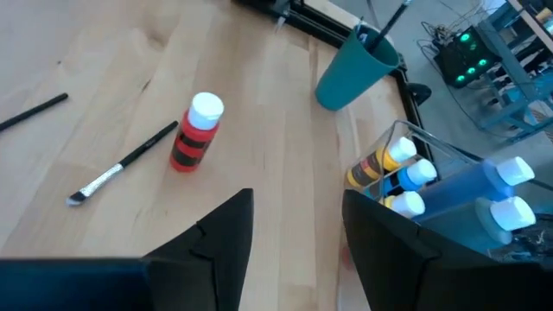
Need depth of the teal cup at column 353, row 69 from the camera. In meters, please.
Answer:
Estimated at 0.409 meters.
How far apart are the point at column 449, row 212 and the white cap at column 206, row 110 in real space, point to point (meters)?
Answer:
Best guess: 0.276 meters.
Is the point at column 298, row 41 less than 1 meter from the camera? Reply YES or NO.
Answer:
YES
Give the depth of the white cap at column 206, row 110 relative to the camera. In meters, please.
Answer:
Depth: 0.239 meters.
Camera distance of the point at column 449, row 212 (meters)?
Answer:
Depth: 0.304 meters.
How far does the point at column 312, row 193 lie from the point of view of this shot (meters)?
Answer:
It's roughly 0.373 meters from the lens.
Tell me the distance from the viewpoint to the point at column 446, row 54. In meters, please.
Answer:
I'd estimate 3.233 meters.
